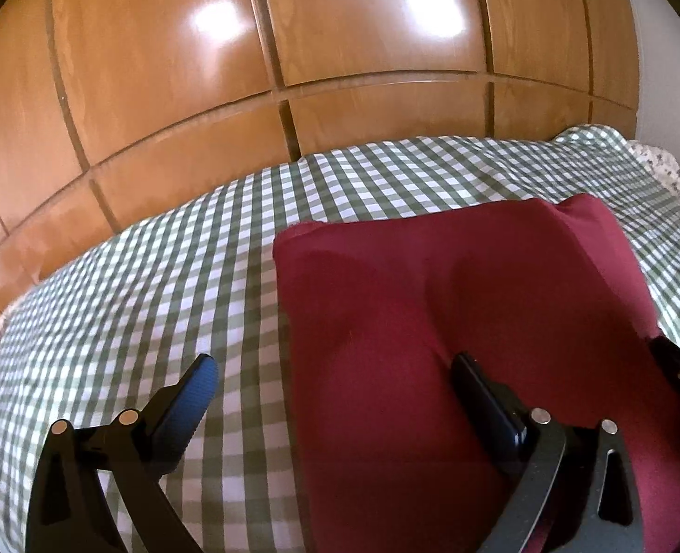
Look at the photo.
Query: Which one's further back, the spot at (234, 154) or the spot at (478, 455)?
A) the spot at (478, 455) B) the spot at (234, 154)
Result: B
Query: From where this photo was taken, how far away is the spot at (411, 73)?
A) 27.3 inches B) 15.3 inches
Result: B
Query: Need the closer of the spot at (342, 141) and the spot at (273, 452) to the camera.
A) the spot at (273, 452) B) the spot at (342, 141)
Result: A
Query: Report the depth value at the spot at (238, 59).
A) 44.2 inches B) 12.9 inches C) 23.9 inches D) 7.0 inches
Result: B
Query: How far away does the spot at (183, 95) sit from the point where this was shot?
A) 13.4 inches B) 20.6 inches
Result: A
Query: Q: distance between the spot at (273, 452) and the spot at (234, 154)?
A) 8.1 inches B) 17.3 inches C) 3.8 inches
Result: B
